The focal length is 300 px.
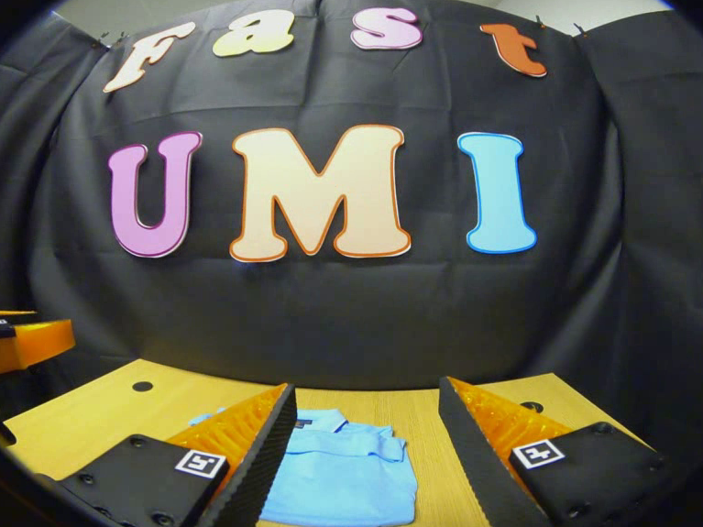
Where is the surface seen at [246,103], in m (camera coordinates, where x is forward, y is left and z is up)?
(0.527, 0.237, 0.397)

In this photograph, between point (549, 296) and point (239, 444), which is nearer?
point (239, 444)

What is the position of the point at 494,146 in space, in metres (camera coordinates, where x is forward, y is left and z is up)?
(0.551, -0.317, 0.297)

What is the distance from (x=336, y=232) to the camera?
0.55m

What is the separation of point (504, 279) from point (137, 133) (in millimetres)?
915

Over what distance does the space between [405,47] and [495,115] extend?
12.28 inches

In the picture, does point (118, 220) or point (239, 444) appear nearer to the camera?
point (239, 444)

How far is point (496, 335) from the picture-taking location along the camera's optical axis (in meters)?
0.57

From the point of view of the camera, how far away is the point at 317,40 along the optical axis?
0.53 meters

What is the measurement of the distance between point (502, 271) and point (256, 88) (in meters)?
0.71

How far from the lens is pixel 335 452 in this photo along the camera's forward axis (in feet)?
1.19

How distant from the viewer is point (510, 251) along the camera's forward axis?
550 millimetres

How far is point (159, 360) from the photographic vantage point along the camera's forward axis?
580 millimetres

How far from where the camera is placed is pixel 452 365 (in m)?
0.57

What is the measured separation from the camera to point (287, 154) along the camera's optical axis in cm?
53.7

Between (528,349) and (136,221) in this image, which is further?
(528,349)

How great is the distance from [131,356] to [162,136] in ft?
2.00
